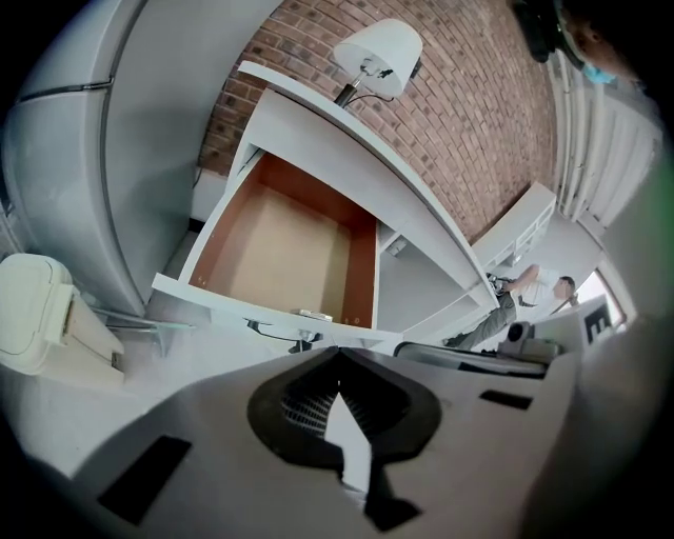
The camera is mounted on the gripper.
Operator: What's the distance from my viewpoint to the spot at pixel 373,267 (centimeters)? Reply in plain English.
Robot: Estimated at 32.0cm.
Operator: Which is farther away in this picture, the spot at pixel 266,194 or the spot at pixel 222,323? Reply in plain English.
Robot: It would be the spot at pixel 222,323.
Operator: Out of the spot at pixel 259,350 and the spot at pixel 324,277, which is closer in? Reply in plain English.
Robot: The spot at pixel 324,277.
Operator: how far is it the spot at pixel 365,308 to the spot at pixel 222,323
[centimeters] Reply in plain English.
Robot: About 57.9cm, straight-line.
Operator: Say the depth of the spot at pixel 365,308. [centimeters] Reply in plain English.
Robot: It's 29.8cm away.
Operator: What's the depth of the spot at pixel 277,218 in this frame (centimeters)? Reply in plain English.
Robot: Approximately 33.1cm.
